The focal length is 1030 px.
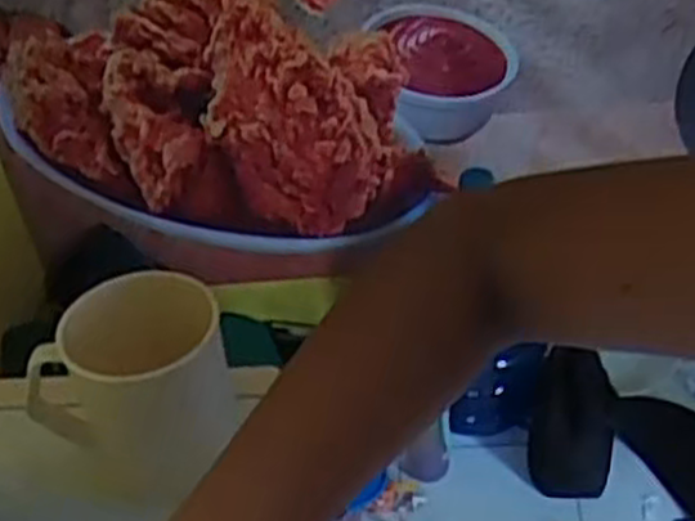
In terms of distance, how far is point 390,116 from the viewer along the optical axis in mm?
1723

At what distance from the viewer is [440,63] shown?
165.9 cm

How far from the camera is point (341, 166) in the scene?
5.884 feet

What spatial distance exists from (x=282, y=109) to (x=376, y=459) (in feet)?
4.434

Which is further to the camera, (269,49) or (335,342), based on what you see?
(269,49)

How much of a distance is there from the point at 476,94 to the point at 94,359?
4.165ft

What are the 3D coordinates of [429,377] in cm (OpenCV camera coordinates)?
(3.2, 4.7, 40.4)

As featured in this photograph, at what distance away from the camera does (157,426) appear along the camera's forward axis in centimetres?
57.0

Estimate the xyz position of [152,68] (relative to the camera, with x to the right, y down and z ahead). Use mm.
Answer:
(-305, -299, 1640)

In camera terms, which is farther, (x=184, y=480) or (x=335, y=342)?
(x=184, y=480)

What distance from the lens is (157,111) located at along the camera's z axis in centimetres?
170.0

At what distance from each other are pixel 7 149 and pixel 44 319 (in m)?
0.297

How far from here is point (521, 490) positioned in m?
1.731

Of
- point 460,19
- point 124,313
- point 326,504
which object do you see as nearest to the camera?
point 326,504

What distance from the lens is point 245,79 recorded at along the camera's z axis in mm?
1657

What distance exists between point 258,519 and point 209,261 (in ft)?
5.190

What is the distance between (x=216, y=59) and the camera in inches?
64.64

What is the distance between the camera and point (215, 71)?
1655mm

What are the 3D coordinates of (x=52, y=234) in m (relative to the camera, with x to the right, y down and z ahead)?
(-0.510, -0.043, 1.801)

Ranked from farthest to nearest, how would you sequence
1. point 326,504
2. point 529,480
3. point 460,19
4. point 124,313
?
point 529,480
point 460,19
point 124,313
point 326,504

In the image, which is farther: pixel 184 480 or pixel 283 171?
pixel 283 171

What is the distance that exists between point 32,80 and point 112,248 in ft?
1.138

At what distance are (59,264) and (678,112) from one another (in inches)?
43.75
